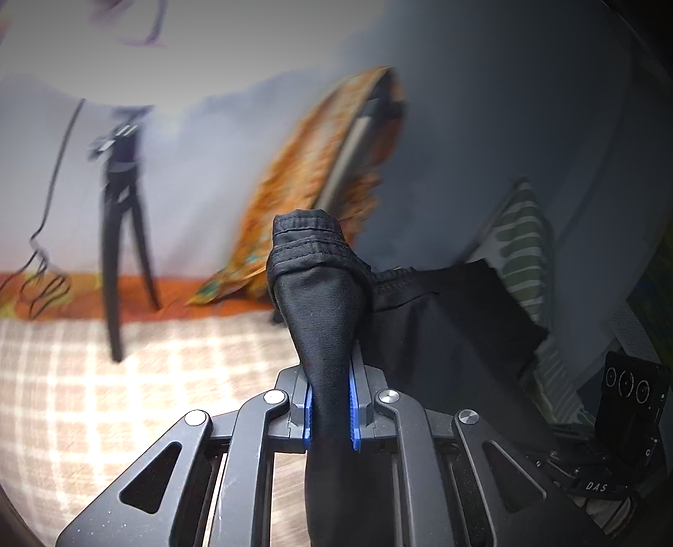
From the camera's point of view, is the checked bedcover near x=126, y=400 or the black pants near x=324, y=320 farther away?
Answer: The checked bedcover.
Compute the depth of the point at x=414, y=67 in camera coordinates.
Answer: 0.211 m.
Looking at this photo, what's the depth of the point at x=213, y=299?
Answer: 0.288 m.
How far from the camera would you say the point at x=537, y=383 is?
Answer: 0.418 m.
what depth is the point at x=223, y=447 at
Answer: 0.062 m.
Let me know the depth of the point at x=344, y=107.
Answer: 0.198 m.
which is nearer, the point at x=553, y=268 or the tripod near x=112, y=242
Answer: The tripod near x=112, y=242.
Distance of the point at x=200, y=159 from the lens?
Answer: 0.205 m.
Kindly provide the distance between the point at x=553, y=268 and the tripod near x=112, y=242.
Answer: 1.136 m.
